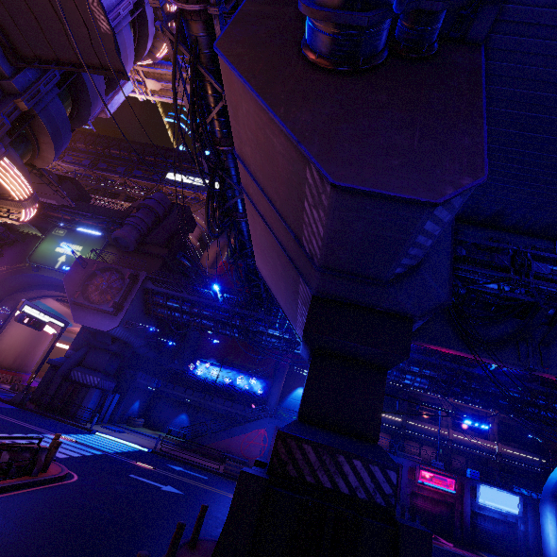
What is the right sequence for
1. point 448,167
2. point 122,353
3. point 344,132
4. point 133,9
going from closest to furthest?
point 448,167 → point 344,132 → point 133,9 → point 122,353

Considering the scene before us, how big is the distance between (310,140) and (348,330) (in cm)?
514

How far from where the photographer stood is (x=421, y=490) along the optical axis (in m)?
26.5

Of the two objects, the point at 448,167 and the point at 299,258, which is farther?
the point at 299,258

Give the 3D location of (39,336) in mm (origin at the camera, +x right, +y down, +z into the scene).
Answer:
(-35255, 8643, 44987)

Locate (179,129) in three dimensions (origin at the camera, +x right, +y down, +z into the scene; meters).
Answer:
(-3.51, -5.29, 10.95)

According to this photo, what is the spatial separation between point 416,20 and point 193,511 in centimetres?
1747

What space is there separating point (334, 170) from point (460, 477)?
3255 cm

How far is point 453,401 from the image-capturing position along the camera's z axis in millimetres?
34167

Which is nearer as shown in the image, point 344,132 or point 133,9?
point 344,132

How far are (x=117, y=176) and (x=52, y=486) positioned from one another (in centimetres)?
6267

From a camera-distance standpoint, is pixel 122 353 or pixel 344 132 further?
pixel 122 353

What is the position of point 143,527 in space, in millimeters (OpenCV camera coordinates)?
(-4343, 8063, 9684)

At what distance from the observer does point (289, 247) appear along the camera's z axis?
9000 mm

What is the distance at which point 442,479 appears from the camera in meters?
26.0

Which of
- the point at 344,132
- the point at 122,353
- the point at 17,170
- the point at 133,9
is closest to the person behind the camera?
the point at 344,132

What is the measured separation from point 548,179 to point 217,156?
40.7 ft

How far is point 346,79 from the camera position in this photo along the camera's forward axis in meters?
6.28

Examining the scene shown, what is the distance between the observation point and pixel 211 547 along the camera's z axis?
9.22m

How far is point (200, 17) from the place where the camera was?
964 centimetres

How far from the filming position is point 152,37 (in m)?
17.8

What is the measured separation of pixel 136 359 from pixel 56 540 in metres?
29.6

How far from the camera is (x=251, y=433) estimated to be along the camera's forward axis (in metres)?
28.4
